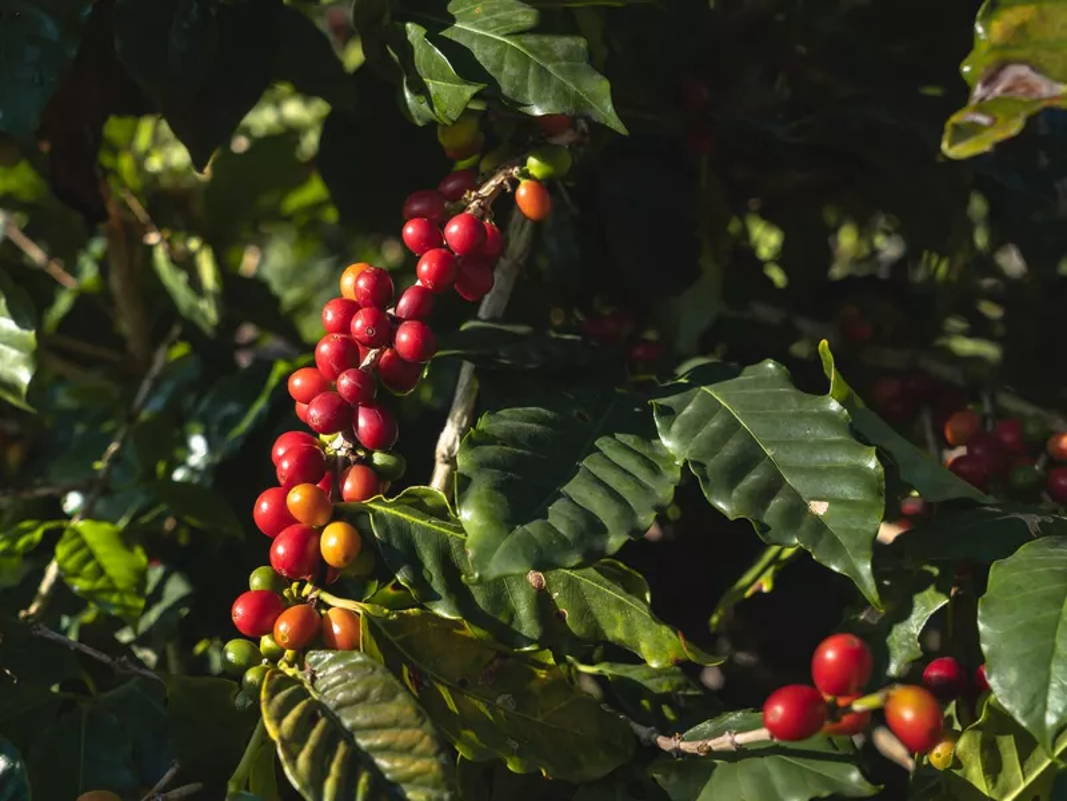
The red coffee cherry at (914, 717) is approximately 1.3 cm in width.
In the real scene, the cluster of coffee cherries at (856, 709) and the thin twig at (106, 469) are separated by 29.0 cm, point to point.
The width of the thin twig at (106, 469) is 0.3 cm.
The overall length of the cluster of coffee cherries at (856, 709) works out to 5.2 cm.
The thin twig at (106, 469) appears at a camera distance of 54.2 cm.
